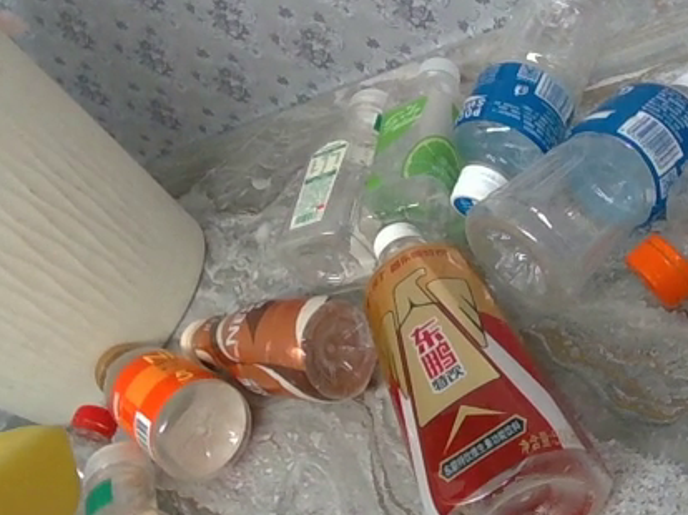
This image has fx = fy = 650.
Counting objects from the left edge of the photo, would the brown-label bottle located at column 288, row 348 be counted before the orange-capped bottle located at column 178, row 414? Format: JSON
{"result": "no"}
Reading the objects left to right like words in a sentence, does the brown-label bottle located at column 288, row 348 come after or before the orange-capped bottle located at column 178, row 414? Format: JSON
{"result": "after"}
